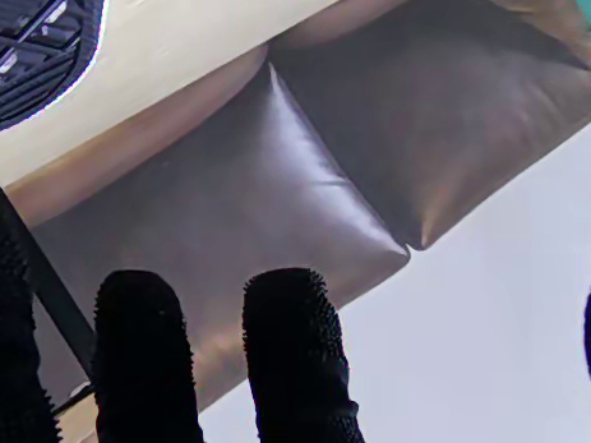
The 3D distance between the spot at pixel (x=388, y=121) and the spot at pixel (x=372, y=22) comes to nine centimetres.
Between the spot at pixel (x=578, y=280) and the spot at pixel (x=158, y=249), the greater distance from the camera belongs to the spot at pixel (x=578, y=280).
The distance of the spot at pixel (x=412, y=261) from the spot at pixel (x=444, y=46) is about twenty centimetres.
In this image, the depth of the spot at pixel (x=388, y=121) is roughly sixty-two centimetres.
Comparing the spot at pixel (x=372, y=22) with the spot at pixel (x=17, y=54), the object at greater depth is the spot at pixel (x=372, y=22).
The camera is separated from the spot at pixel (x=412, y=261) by fifty-nine centimetres.
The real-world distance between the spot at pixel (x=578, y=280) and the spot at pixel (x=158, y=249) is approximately thirty-five centimetres.
